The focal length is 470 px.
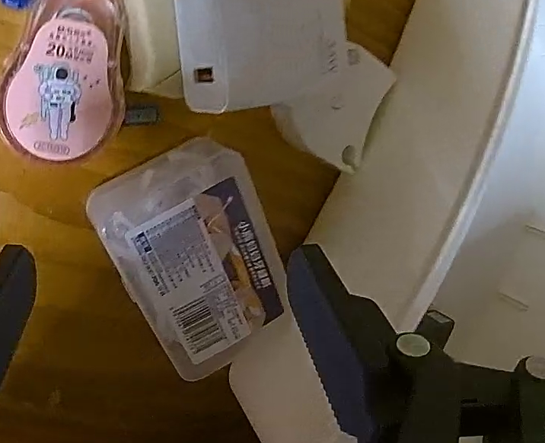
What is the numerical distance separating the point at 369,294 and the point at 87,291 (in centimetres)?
11.5

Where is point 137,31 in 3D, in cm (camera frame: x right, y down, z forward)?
(-4.5, -6.4, 14.4)

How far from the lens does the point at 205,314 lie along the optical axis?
17.7cm

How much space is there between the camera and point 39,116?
138 millimetres

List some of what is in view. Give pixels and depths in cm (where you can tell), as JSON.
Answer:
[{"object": "pink correction-tape case", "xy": [62, 81], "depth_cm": 13.9}, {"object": "white charger block", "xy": [256, 39], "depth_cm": 13.4}, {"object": "clear labelled box", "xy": [191, 256]}]

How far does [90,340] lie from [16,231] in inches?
2.41

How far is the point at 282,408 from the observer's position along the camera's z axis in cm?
18.8

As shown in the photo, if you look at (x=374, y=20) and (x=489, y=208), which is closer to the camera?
(x=374, y=20)

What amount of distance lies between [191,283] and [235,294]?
20mm

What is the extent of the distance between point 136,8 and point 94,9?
15 millimetres

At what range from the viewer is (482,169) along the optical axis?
0.159 m

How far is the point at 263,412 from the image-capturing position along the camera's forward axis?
0.197 meters

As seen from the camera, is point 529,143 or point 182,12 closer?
point 182,12

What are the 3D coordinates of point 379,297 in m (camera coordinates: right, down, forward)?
(0.041, 0.029, 0.174)

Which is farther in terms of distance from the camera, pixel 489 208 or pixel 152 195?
pixel 489 208

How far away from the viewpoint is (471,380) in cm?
8.4

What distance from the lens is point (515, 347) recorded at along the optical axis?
1.072 ft

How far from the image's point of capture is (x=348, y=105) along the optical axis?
0.200 metres
